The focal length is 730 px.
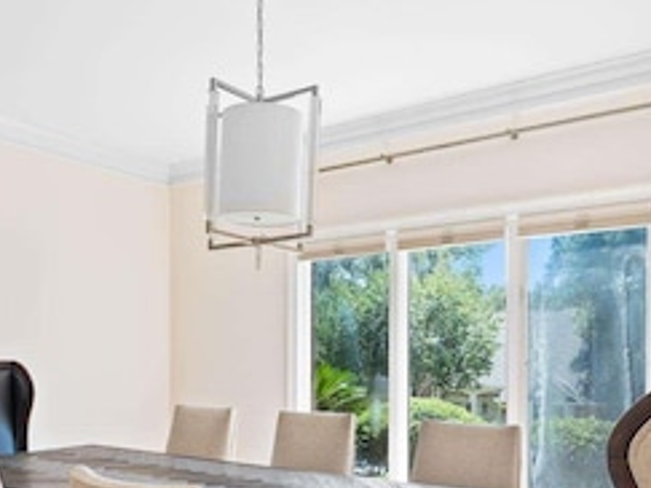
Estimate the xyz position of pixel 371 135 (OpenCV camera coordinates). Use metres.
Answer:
(0.25, -0.61, 4.51)

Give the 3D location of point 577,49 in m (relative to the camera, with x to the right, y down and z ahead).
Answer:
(1.13, -0.85, 3.60)

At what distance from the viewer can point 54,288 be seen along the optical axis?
178 inches

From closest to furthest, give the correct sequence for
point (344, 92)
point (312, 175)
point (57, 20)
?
point (312, 175) → point (57, 20) → point (344, 92)

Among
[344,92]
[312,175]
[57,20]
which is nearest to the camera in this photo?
[312,175]

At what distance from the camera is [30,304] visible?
435 cm

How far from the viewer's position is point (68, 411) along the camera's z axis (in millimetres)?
4478

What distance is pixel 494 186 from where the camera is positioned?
407 centimetres

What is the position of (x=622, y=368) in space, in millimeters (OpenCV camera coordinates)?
(1443, 635, 3628)

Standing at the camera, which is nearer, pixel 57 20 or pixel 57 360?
pixel 57 20

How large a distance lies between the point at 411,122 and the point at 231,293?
5.48 feet

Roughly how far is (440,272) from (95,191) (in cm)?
235

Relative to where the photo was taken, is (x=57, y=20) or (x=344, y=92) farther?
(x=344, y=92)

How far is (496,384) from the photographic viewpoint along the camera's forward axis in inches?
156

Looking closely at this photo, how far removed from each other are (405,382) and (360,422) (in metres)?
0.41

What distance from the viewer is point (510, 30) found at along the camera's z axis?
3390mm

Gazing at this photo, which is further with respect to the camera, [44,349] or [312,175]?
[44,349]

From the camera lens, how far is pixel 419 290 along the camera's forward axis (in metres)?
4.37

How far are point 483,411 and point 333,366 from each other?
1038 millimetres

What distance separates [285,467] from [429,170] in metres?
1.99

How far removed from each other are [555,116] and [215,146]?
2.10 meters

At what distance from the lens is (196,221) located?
528 cm

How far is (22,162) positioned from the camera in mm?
4458
